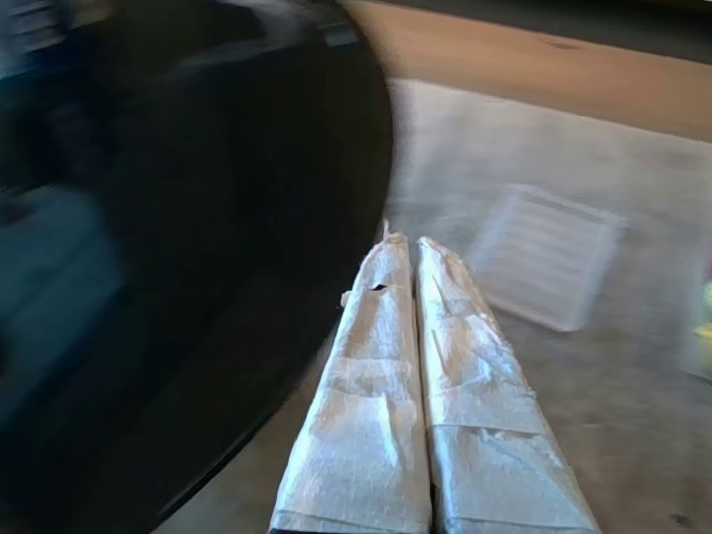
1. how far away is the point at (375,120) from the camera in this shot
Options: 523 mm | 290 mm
523 mm
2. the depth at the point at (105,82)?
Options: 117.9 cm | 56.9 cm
56.9 cm
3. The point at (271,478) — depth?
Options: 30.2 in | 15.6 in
30.2 in
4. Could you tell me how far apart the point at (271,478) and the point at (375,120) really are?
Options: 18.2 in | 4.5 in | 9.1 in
18.2 in
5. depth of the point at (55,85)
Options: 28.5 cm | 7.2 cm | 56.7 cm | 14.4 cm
56.7 cm
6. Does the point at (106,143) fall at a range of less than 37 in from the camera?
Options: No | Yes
Yes
